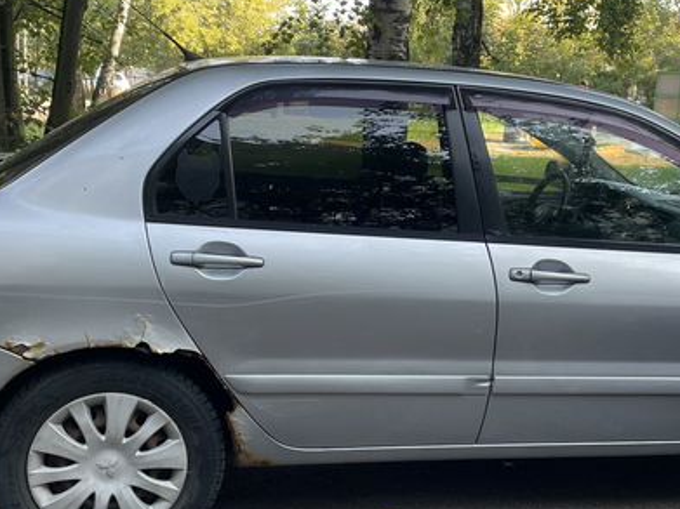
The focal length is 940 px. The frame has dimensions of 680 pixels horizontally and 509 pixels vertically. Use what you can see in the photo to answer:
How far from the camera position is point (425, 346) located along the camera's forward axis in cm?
330

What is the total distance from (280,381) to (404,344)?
45 centimetres

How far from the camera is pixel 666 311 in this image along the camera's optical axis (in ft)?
11.2

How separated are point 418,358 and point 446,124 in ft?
2.88

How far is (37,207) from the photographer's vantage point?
124 inches

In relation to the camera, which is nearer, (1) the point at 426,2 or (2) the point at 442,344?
(2) the point at 442,344

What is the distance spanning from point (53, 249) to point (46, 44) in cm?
1114

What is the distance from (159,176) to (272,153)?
40 cm

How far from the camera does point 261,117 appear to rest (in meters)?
3.35

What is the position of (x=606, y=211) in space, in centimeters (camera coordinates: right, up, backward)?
(101, 17, -354)

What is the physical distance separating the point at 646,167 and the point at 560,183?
355 millimetres

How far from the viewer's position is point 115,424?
3171mm

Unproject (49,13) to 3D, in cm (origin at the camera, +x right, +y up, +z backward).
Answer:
(-343, 286, -1141)

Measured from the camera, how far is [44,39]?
12692 millimetres

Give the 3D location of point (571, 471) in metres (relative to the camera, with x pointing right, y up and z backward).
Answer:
(1.06, -0.99, -4.22)

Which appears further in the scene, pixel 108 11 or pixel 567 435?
pixel 108 11

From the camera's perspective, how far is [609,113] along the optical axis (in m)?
3.60

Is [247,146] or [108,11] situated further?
[108,11]

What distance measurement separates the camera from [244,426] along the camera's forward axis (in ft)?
10.9

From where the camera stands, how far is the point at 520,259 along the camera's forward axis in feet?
11.0

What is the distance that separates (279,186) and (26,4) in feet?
28.8
